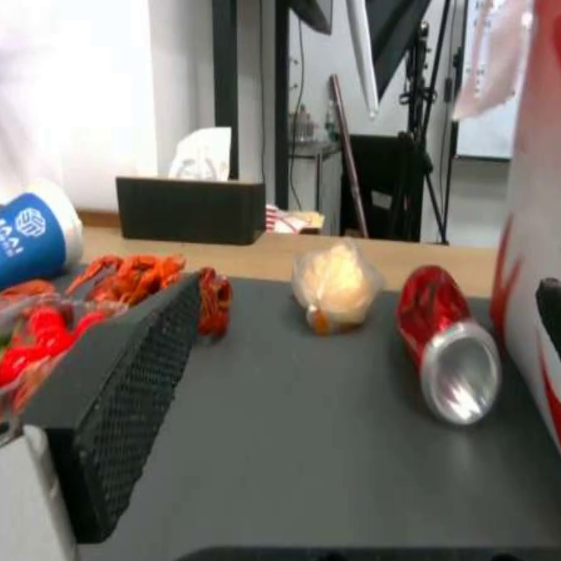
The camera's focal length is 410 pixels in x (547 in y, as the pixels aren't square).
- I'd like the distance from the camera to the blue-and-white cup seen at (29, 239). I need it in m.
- Roughly 0.461 meters.
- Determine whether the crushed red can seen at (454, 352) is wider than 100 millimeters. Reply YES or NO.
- NO.
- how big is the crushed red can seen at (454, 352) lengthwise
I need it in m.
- I make the crushed red can seen at (454, 352) about 0.136 meters.
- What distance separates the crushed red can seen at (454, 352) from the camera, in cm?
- The camera is 28.6 centimeters from the crushed red can seen at (454, 352).
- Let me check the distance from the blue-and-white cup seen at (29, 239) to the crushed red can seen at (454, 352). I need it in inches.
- It's about 18.5 inches.
